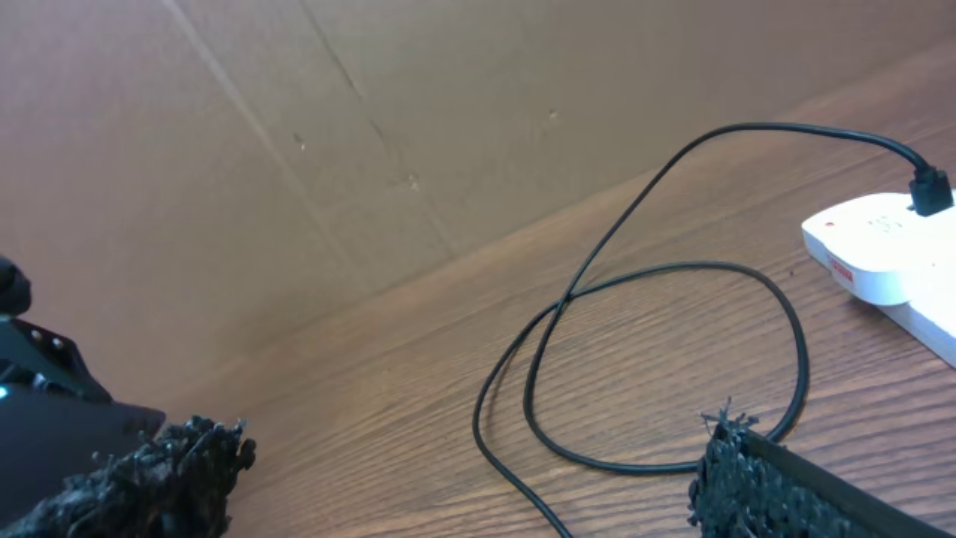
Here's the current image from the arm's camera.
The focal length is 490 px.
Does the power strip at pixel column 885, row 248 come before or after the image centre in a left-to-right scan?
After.
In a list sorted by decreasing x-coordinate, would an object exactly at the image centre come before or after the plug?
After.
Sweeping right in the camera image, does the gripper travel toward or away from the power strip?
Toward.
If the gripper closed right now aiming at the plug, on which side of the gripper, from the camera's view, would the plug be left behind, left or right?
Right.
